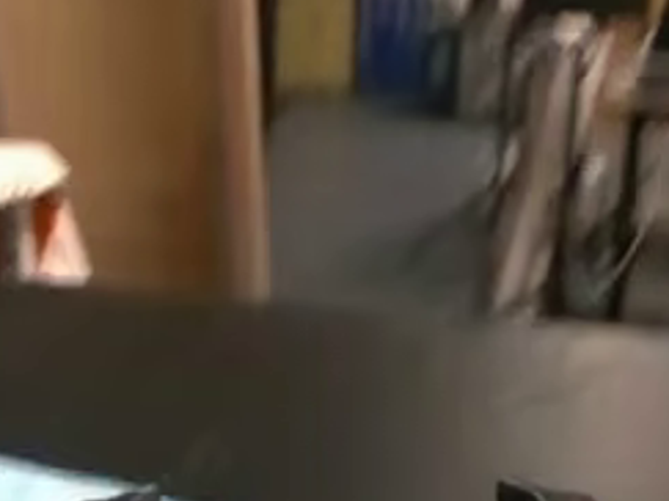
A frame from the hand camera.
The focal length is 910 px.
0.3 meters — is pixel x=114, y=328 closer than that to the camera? No
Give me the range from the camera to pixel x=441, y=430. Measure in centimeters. 41.8 centimeters
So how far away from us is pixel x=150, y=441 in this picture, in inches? 16.7 inches
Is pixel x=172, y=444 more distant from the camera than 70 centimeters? No
